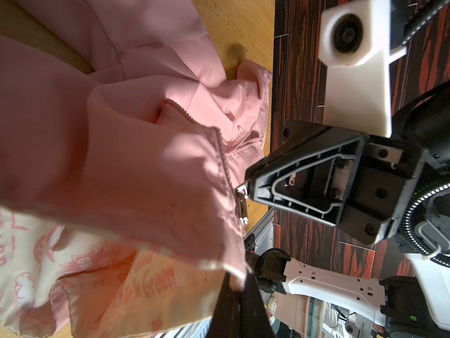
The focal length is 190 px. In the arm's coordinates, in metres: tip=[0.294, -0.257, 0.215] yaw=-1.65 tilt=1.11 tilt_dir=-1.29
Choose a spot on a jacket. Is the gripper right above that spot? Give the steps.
Jacket: at (237, 281)
Spot straight below the gripper: (73, 221)
Gap right in the picture ≈ -0.014 m (measured in the arm's xy plane; from this camera angle, the point appears right of the landing spot)
Gap up in the picture ≈ 0.012 m (measured in the arm's xy plane; from this camera angle, the point appears below the landing spot)
Picture right, in the arm's axes = (cos(yaw), sin(yaw)) = (cos(-1.65), sin(-1.65)) = (-0.079, -0.997)
Picture up, in the arm's axes = (-sin(yaw), cos(yaw)) = (0.997, -0.079)
Move = gap right × picture right + gap up × picture up = -0.014 × (-0.079, -0.997) + 0.012 × (0.997, -0.079) = (0.013, 0.013) m
New position = tip + move = (0.294, -0.257) + (0.013, 0.013) = (0.307, -0.244) m
Length of the move = √(0.013² + 0.013²) = 0.018 m
Lined up (within 0.02 m)? 0.018 < 0.02, so yes
